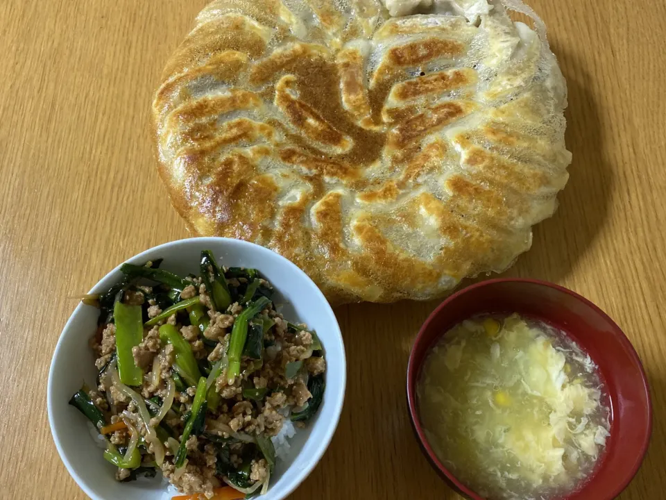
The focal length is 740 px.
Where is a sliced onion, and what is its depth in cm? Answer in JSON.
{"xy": [143, 414], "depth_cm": 35.7}
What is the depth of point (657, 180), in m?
0.470
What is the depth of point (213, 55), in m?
0.450
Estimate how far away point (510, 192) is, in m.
0.421
